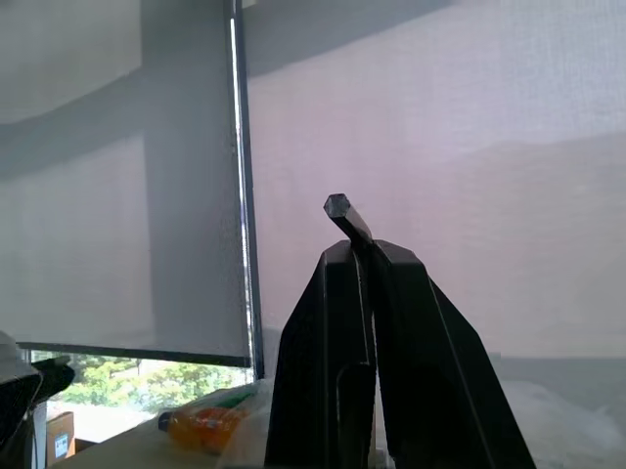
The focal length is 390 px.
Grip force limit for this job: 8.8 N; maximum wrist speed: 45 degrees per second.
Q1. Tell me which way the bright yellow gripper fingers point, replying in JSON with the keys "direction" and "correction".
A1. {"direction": "up", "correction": "The gripper fingers are black, not bright yellow."}

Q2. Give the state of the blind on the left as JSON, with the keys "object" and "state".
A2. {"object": "left blind", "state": "mostly lowered, with a gap at the bottom"}

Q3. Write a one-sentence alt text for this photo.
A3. A robot gripper holds a thin dark rod with a hexagonal end in front of window blinds.

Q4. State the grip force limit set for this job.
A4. 8.8 N

Q5. depth of the hex key at (344, 216)
No need to be exact.
A5. Maybe 8 cm.

